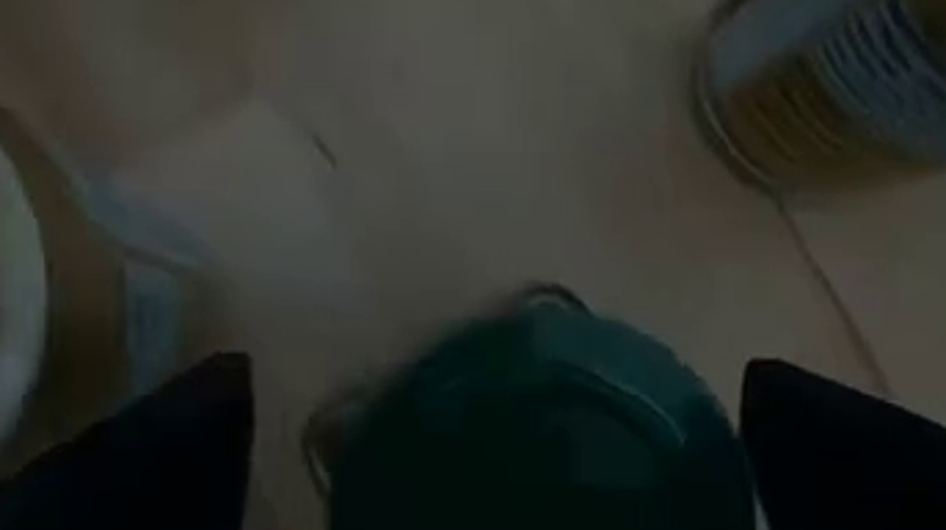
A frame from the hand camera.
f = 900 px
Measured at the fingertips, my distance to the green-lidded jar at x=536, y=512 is 2.2 centimeters.
